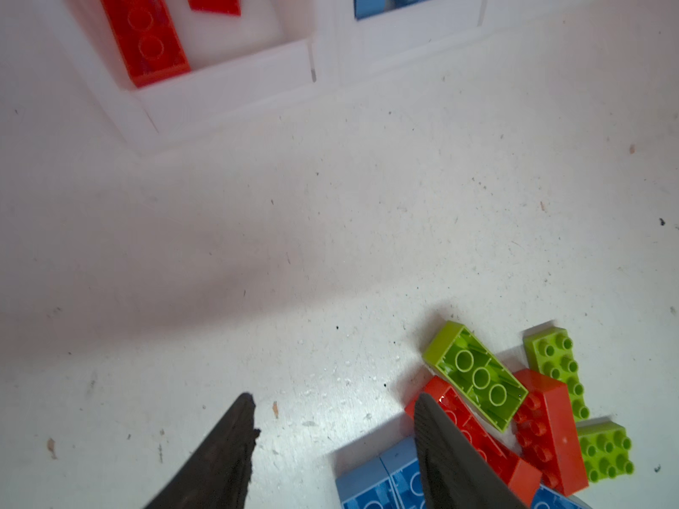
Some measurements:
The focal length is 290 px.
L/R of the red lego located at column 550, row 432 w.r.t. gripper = Right
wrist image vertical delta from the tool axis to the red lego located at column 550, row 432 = 92 mm down
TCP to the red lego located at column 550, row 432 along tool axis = 51 mm
